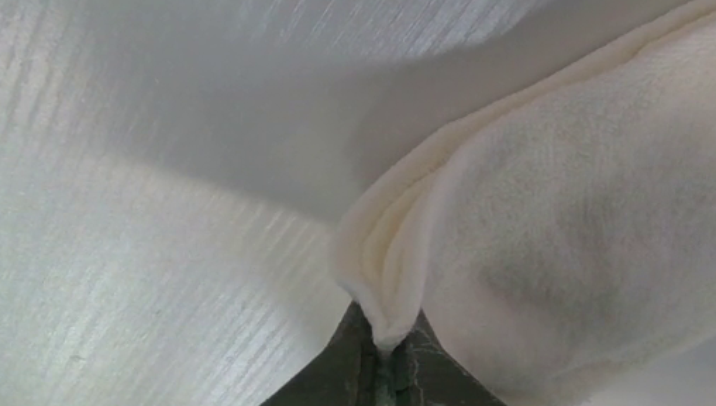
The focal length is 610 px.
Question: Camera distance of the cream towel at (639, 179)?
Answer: approximately 6.6 inches

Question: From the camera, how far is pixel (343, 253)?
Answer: approximately 5.8 inches

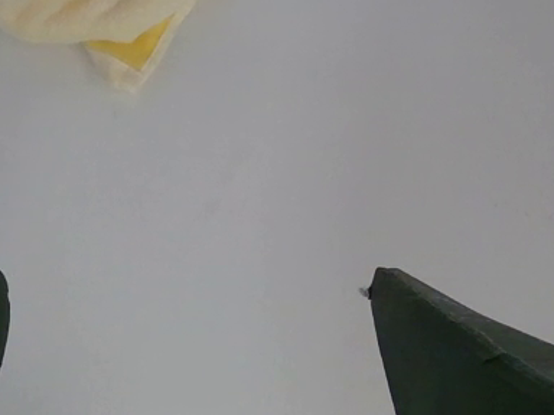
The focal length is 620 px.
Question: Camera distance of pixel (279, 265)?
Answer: approximately 15.5 inches

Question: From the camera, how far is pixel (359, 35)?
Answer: approximately 16.7 inches

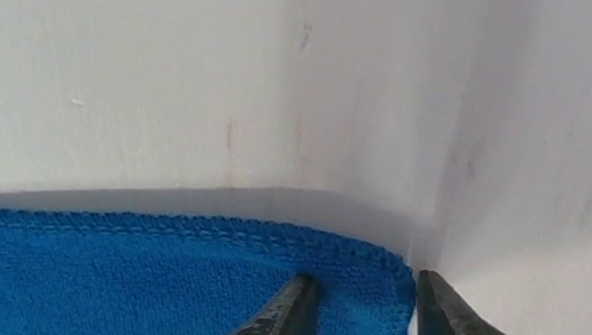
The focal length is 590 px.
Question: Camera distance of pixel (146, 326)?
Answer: approximately 6.3 inches

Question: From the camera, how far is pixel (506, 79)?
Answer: approximately 4.9 inches

